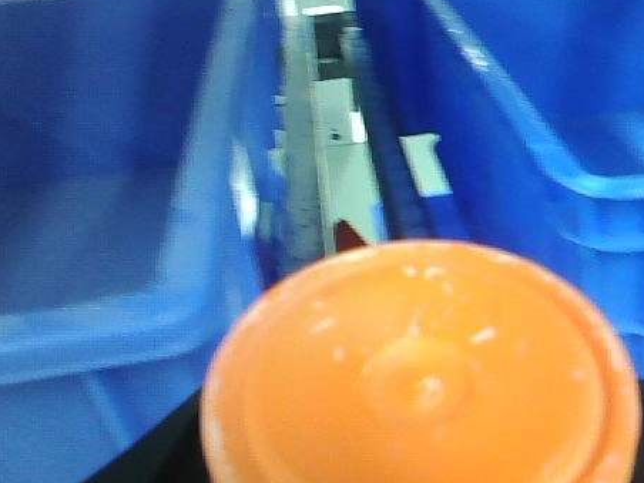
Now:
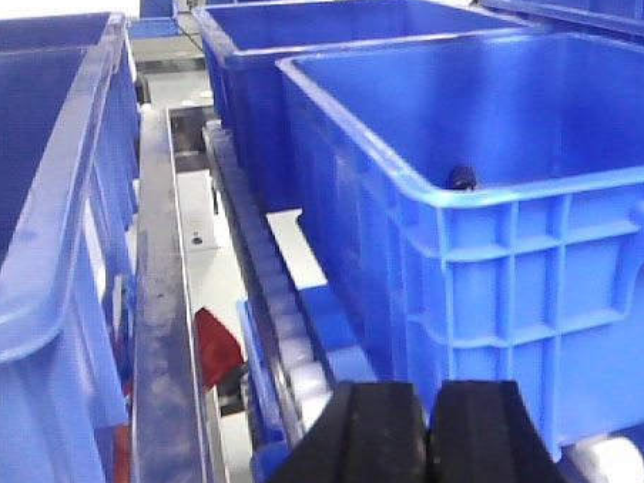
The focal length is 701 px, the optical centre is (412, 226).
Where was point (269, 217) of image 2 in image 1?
[405, 140]
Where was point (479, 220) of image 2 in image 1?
[630, 210]
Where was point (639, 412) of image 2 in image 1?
out of view
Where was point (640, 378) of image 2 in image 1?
out of view
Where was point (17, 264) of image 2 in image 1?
[179, 254]
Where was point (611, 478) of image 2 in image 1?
out of view
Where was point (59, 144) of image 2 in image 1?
[210, 105]
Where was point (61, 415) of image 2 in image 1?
hidden
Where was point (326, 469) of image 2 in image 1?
on the gripper
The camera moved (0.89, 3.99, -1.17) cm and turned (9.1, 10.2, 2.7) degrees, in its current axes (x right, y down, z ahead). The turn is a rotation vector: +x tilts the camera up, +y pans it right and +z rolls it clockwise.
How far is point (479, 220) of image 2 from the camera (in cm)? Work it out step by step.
Same point in image 1: (630, 210)
Lens distortion: small
Without the rotation = (630, 210) rotated by (-9.1, -10.2, -2.7) degrees = (502, 314)
Shift in y = 314 - 220 = 94 px
Pixels from centre = 314 - 226 = 88 px
Depth = (focal length · move down - pixels from centre · move ahead) / shift = (701 · 3.99 - 88 · (-1.17)) / 94 = (2796.99 - (-102.96)) / 94 = 2899.95 / 94 = 30.9 cm
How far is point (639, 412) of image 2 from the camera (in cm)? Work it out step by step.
Same point in image 1: out of view, so can't triangulate
Depth by eye ≈ 39.0 cm
